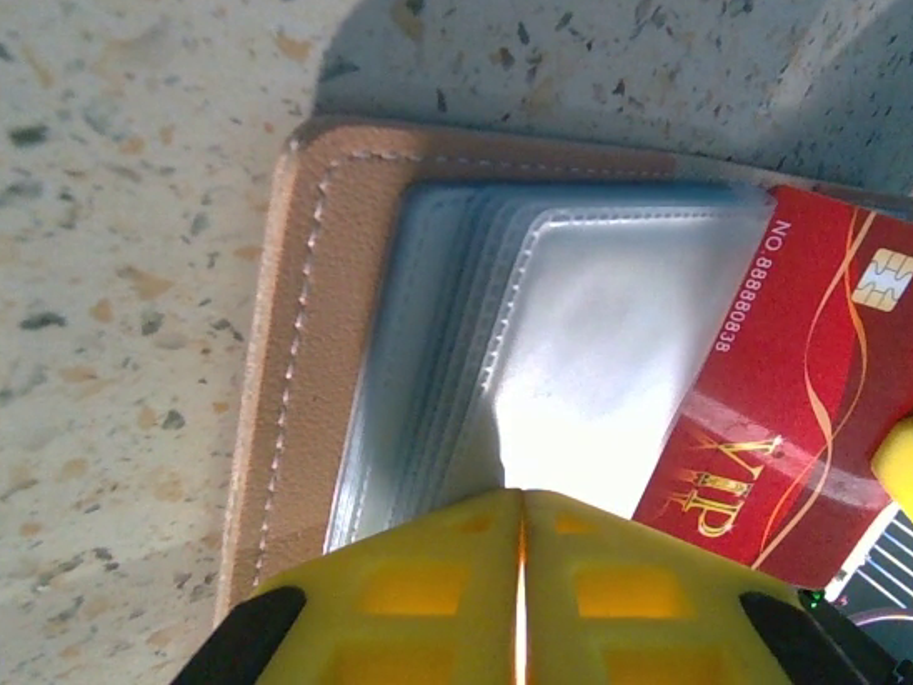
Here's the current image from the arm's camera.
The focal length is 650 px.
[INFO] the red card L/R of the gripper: right
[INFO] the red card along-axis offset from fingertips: 4 cm
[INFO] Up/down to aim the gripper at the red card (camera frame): up
